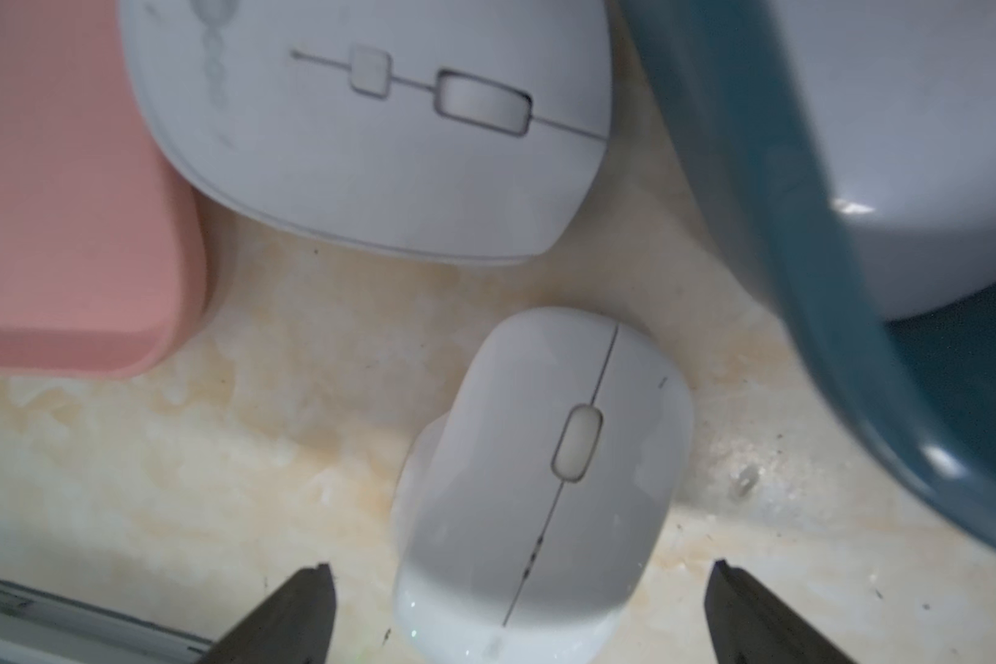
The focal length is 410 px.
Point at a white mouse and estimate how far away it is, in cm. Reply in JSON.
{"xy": [540, 477], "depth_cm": 9.0}
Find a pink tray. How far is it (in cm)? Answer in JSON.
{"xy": [54, 245], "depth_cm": 11.3}
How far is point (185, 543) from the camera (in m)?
0.142
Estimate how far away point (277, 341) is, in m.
0.114
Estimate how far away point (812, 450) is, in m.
0.102
